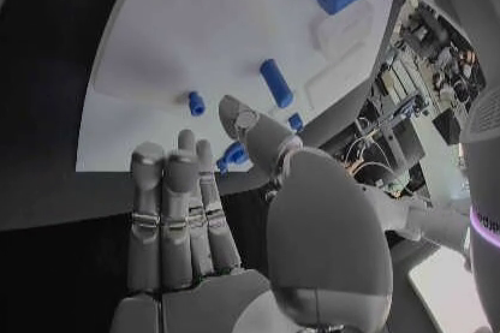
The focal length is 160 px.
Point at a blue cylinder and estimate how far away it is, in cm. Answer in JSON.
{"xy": [278, 85], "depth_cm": 13.2}
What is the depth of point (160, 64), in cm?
9.5
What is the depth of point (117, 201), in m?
0.247
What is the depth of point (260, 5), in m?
0.097
